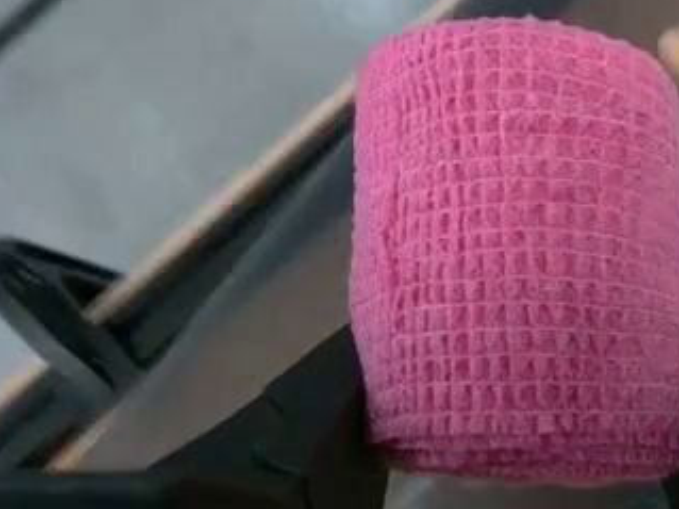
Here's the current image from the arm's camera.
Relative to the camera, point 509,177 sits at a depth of 7.7 centimeters.
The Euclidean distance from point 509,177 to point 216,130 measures 125.7 centimeters.
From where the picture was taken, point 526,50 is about 8.0 centimeters away.
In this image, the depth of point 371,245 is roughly 8.6 centimeters.
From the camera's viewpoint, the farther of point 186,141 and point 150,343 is point 186,141.
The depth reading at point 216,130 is 129.1 centimeters.
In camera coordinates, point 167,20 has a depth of 141.3 centimeters.
